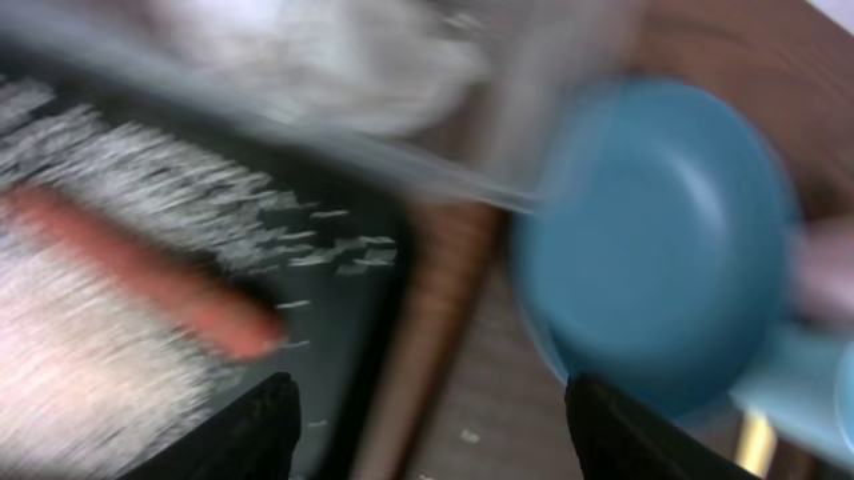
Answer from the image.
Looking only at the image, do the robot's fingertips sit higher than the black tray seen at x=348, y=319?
no
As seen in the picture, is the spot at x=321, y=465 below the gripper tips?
yes
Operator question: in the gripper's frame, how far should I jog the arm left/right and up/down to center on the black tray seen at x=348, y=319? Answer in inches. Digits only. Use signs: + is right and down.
[-1.7, 2.8]
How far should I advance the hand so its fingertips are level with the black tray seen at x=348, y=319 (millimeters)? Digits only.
123
